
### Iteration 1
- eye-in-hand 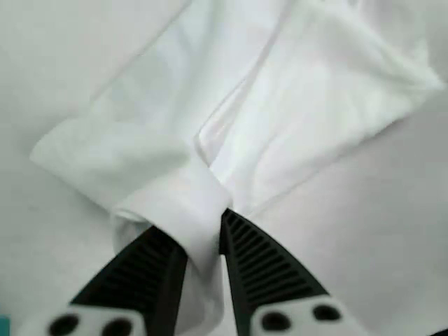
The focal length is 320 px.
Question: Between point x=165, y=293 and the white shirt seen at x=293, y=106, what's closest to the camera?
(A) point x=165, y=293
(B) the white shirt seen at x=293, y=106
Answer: (A)


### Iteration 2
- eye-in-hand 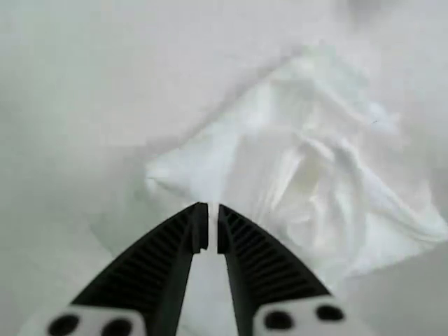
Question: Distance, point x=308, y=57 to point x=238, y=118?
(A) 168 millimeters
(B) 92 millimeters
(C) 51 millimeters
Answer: (C)

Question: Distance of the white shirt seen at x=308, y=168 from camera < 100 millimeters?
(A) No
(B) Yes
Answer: (A)

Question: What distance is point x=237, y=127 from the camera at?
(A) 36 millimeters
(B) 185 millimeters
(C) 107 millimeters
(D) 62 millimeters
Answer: (B)

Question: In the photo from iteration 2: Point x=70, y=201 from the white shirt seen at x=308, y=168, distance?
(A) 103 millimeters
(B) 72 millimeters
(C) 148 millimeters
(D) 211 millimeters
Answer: (C)


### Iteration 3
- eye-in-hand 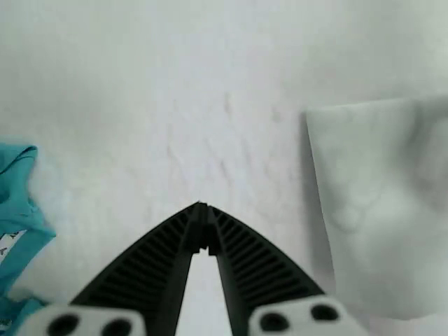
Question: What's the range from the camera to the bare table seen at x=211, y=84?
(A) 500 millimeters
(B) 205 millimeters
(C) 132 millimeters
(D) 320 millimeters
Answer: (B)


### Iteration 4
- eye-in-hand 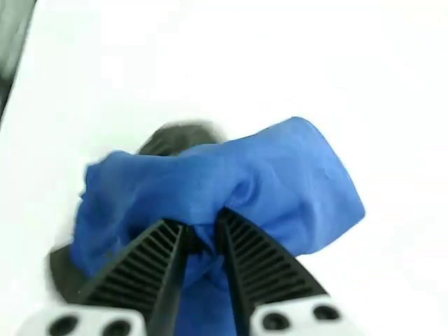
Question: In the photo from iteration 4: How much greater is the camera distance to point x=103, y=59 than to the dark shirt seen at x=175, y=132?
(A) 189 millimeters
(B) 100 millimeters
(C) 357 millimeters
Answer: (B)


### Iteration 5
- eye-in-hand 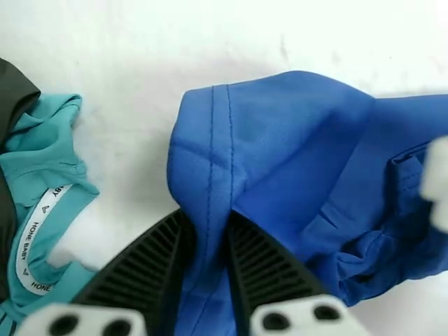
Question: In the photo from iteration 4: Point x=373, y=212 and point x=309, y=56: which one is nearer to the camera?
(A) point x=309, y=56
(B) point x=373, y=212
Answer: (B)

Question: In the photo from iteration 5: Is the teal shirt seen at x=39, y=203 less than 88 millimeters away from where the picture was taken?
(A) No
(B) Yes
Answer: (A)

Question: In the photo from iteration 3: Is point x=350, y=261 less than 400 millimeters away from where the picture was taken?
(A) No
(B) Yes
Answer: (B)

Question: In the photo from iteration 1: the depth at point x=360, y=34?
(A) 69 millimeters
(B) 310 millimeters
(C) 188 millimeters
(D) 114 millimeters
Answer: (C)

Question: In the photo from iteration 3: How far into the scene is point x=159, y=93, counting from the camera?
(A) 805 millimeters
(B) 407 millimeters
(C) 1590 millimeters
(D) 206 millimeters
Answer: (D)

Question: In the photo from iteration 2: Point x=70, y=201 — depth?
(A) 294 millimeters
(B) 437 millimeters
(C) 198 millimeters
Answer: (C)

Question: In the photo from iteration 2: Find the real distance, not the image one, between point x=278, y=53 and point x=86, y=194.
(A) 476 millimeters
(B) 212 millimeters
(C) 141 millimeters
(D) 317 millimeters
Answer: (C)

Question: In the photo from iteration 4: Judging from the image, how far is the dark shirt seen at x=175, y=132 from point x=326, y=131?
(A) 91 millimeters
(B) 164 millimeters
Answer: (B)

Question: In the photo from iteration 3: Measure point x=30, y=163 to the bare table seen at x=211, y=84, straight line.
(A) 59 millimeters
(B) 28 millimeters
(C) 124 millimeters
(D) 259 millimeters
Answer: (C)

